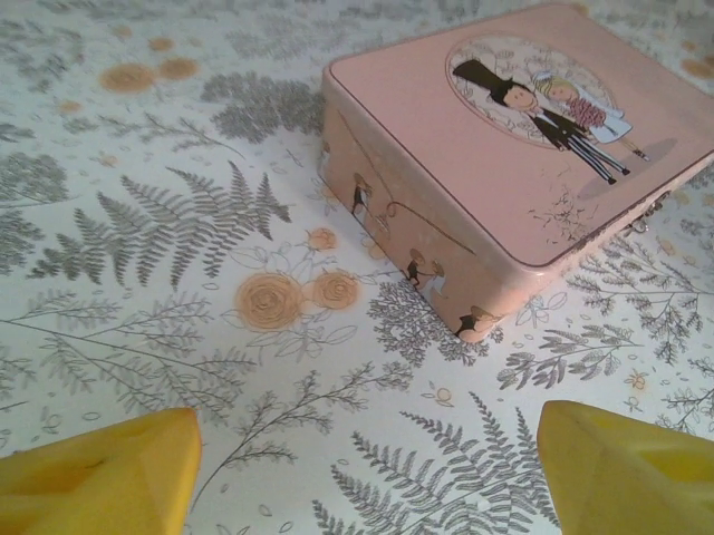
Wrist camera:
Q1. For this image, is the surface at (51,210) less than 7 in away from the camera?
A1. No.

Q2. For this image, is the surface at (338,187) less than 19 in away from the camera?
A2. Yes.

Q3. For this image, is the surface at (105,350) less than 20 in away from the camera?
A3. Yes.

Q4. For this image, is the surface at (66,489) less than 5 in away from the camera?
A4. Yes.

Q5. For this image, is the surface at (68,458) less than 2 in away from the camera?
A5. No.

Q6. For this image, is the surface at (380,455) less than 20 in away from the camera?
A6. Yes.

